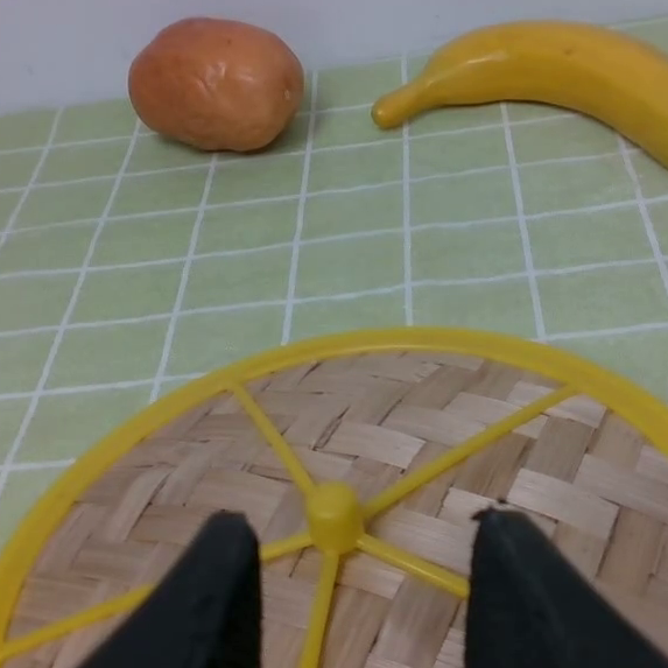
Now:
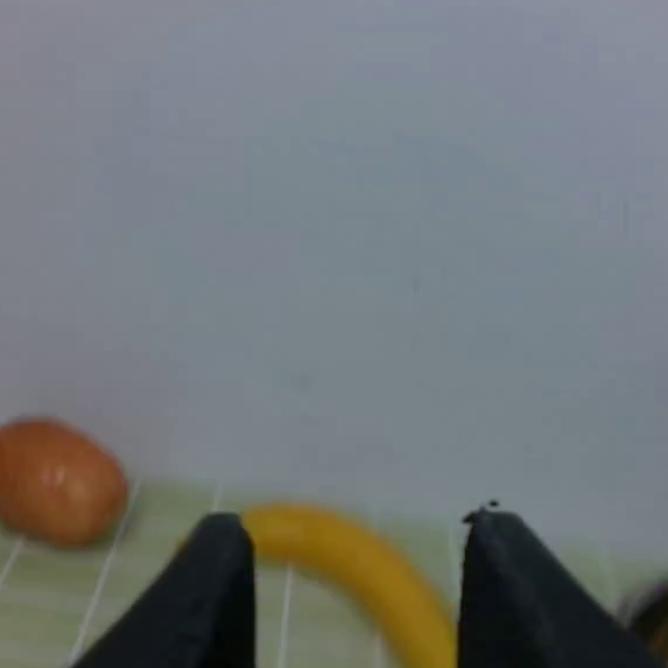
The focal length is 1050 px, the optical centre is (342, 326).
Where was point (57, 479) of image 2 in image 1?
[221, 70]
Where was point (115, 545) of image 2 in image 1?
[310, 138]
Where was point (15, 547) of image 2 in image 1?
[210, 165]
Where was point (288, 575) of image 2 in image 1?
[502, 111]
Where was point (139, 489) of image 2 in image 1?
[318, 79]
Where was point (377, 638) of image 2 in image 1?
[623, 136]
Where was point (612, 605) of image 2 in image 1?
out of view
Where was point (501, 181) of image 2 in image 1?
out of view
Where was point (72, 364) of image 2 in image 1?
out of view
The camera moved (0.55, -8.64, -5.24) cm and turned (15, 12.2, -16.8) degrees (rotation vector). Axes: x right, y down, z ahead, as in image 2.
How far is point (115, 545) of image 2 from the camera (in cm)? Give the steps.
Same point in image 1: (310, 138)
Lens distortion: small
With the camera's turn undone = (310, 138) rotated by (-15, -12.2, 16.8) degrees = (102, 376)
Parallax in y = 376 - 545 = -169 px
Pixels from centre = 376 - 326 = 50 px
Depth = (focal length * move down - pixels from centre * move ahead) / parallax = (1050 * (-8.64) - 50 * (-5.24)) / (-169) = (-9072 - (-262)) / (-169) = -8810 / (-169) = 52.1 cm
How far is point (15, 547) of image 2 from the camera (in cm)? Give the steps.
Same point in image 1: (210, 165)
Lens distortion: small
With the camera's turn undone = (210, 165) rotated by (-15, -12.2, 16.8) degrees = (-8, 371)
Parallax in y = 371 - 547 = -176 px
Pixels from centre = 371 - 326 = 45 px
Depth = (focal length * move down - pixels from centre * move ahead) / parallax = (1050 * (-8.64) - 45 * (-5.24)) / (-176) = (-9072 - (-235.8)) / (-176) = -8836.2 / (-176) = 50.2 cm
